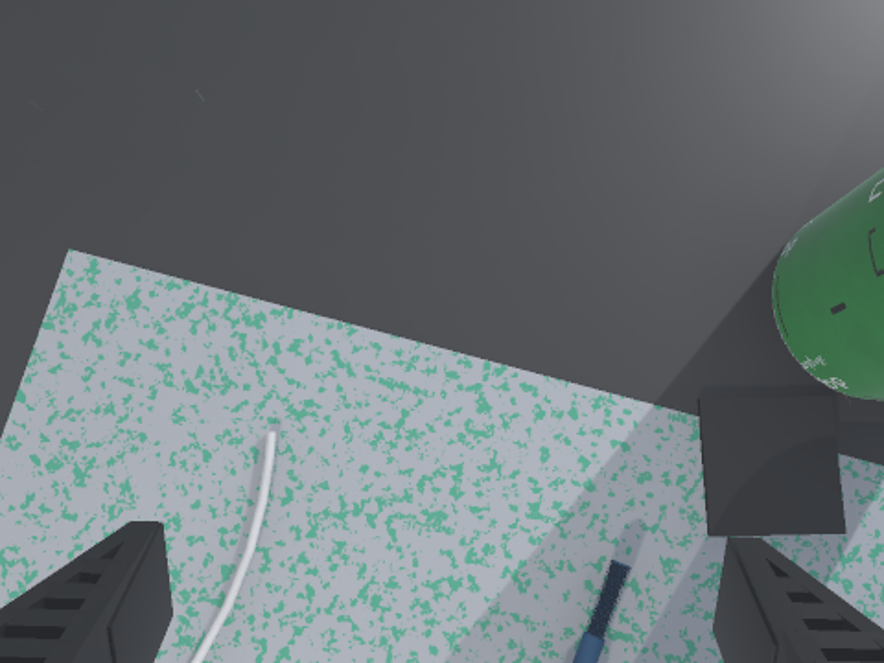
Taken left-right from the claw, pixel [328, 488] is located 0.042 m left.
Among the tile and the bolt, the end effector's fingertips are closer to the bolt.
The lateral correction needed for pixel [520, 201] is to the right.
